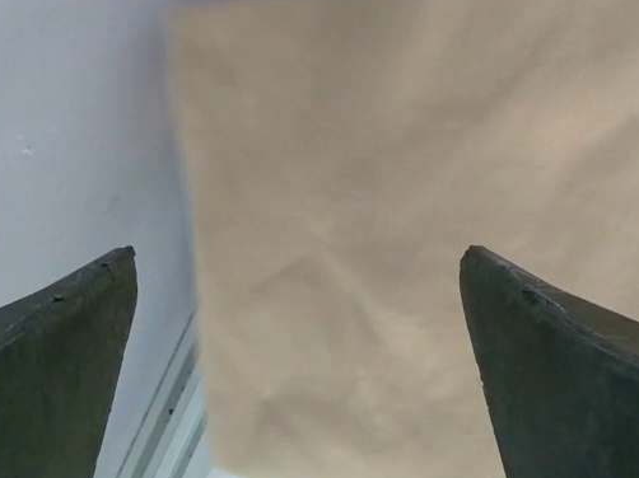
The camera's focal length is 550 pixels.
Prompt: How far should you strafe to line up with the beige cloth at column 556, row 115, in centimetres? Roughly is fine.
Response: Maybe 12 cm to the right.

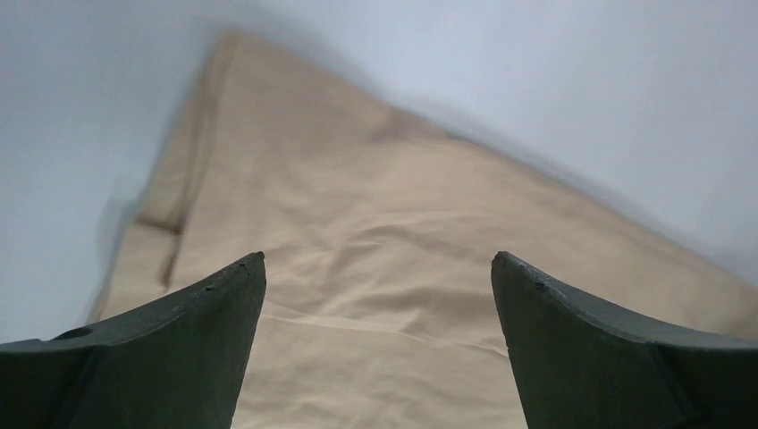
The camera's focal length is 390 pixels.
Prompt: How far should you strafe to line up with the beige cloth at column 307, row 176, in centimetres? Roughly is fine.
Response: Maybe 4 cm to the left.

